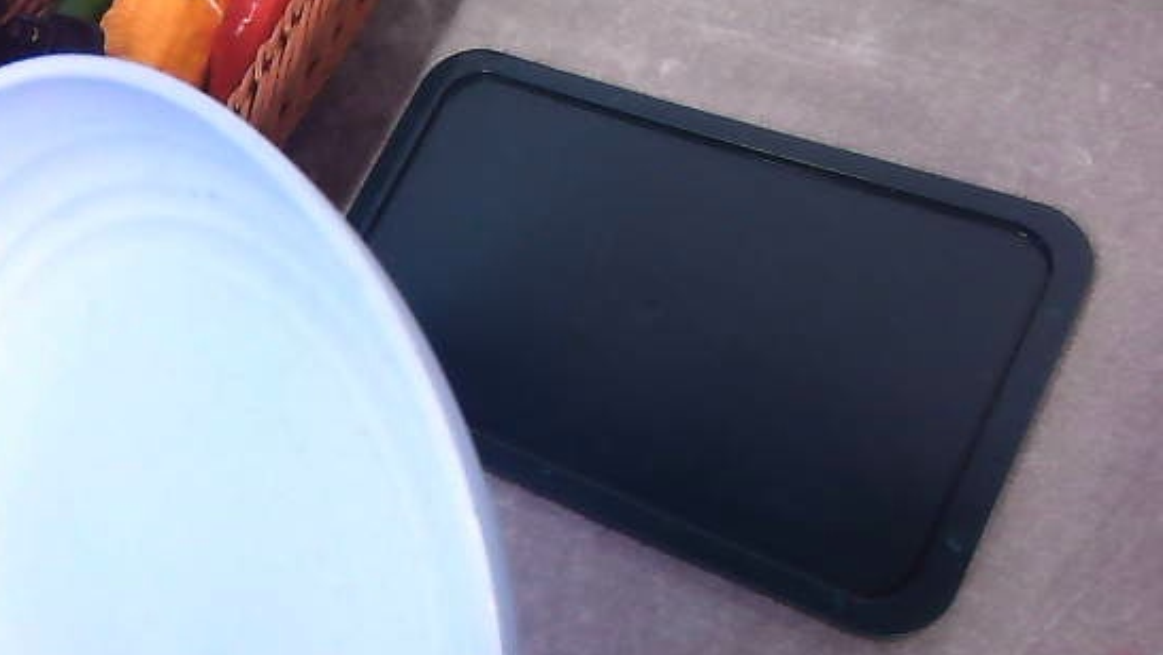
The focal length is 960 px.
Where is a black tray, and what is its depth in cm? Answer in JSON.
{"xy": [764, 347], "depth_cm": 34.2}
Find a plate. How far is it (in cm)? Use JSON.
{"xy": [154, 560], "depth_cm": 16.7}
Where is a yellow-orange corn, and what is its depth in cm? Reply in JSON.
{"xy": [164, 18], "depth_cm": 38.8}
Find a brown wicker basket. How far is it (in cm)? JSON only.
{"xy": [328, 11], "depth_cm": 37.2}
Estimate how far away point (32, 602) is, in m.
0.185
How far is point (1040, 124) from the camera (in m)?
0.343
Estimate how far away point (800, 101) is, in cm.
37.0
